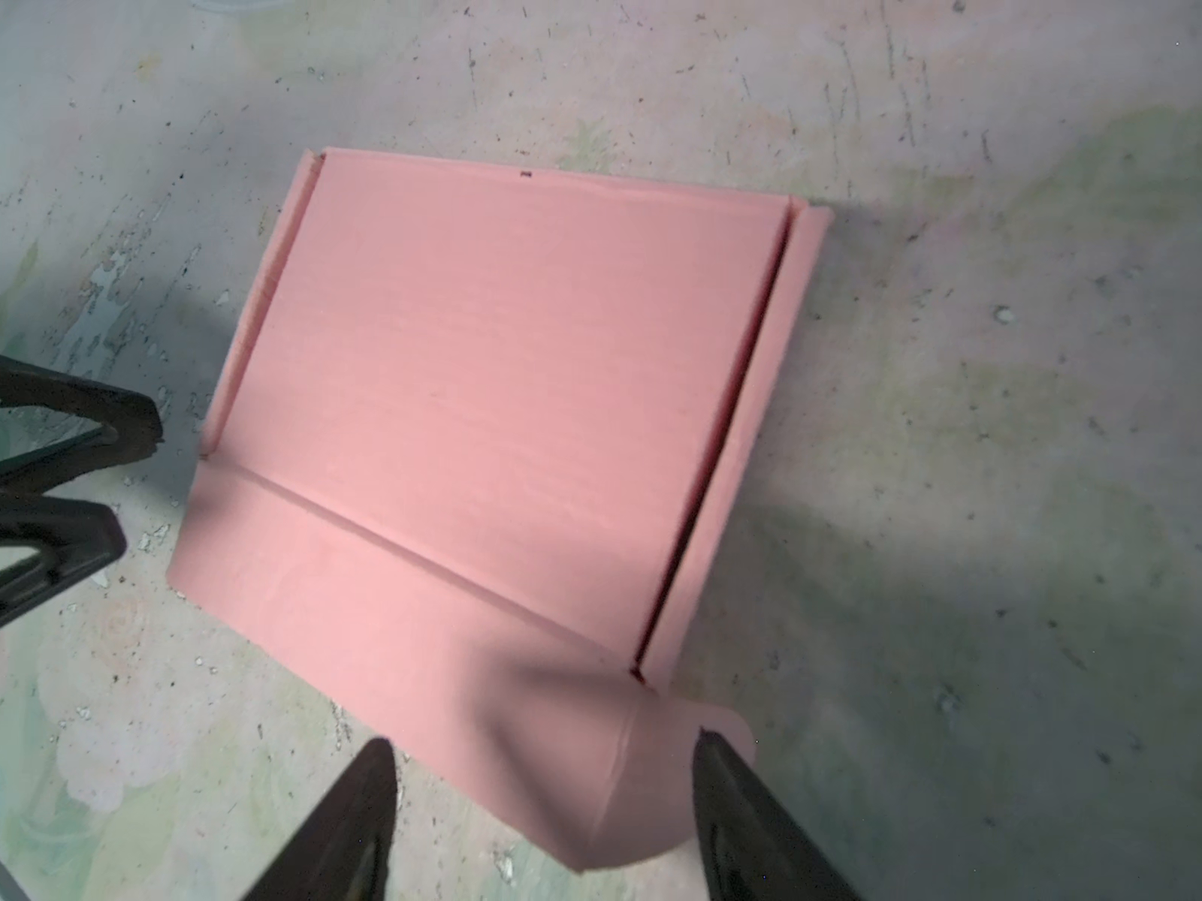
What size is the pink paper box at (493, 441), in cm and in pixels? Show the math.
Actual size ≈ 14.2 cm
Opposite edges: (444, 777), (533, 170)
Apparent size = √((533 − 444)² + (777 − 170)²) = 613 px
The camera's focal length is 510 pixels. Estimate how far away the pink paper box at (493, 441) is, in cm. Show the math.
Distance from the camera = focal length × actual size ÷ apparent size = 510 × 14.2 ÷ 613 = 11.8 cm
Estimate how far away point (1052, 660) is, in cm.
11.3
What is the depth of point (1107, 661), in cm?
11.0
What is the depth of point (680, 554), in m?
0.105
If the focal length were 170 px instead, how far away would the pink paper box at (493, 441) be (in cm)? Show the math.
Distance from the camera = focal length × actual size ÷ apparent size = 170 × 14.2 ÷ 613 = 3.9 cm
